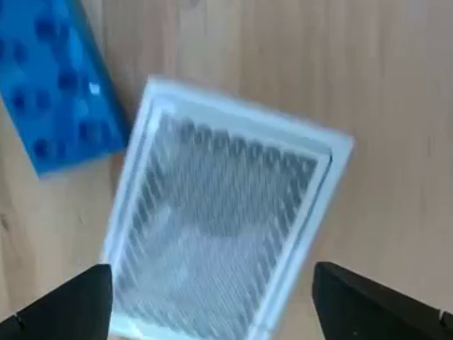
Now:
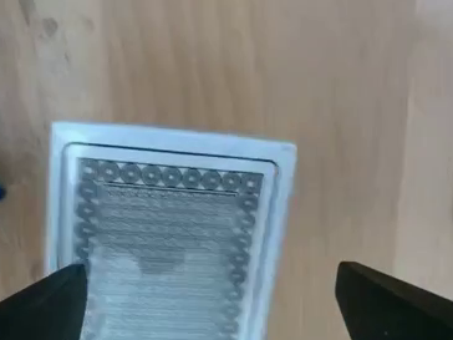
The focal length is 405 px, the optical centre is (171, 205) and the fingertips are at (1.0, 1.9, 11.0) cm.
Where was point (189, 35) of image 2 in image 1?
[319, 24]
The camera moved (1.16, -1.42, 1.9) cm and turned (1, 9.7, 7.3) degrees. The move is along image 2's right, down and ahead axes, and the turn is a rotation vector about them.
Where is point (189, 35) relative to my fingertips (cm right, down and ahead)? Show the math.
In image 1: (319, 24)
Lens distortion: small
With the camera's turn undone = (319, 24) rotated by (-1, -9.7, -7.3) degrees = (222, 27)
Parallax in x = 222 - 189 = 33 px
Pixels from centre = 222 - 171 = 51 px
Depth = (focal length * move right - pixels from centre * move ahead) / parallax = (405 * 1.16 - 51 * 1.9) / 33 = (469.8 - 96.9) / 33 = 372.9 / 33 = 11.3 cm
Right of the camera = (x - centre x) * depth / focal length = (189 - 171) * 11.3 / 405 = 0.5 cm
Down from the camera = (y - centre y) * depth / focal length = (35 - 205) * 11.3 / 405 = -4.7 cm
From the fingertips = (right, down, depth) - fingertips = (0.5, -4.7, 11.3) - (1.0, 1.9, 11.0) = (-0.5, -6.6, 0.3) cm
If I closed now, would that point be between the fingertips? no
